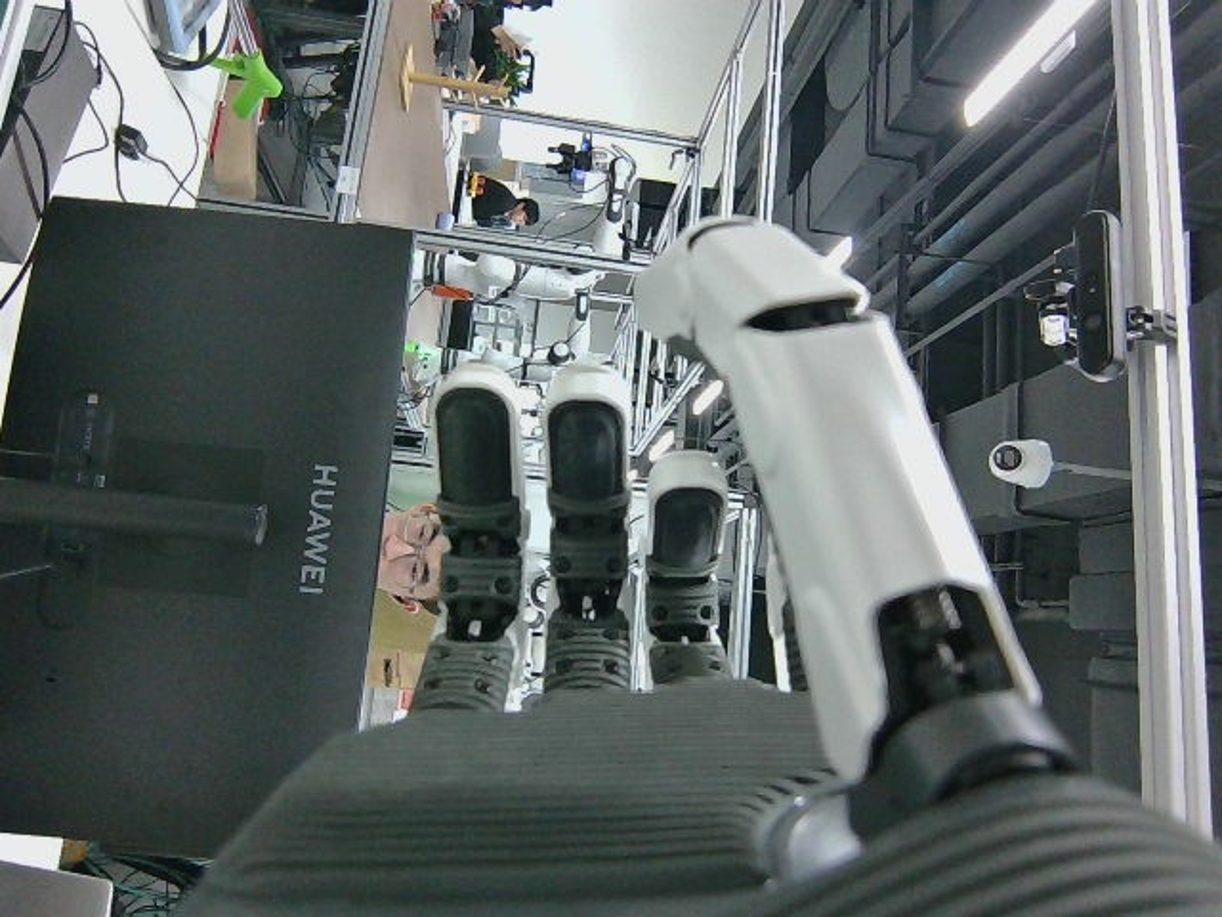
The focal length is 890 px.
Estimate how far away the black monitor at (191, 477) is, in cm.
73.3
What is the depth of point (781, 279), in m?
0.120
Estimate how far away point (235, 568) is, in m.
0.727
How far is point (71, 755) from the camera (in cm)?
70.2
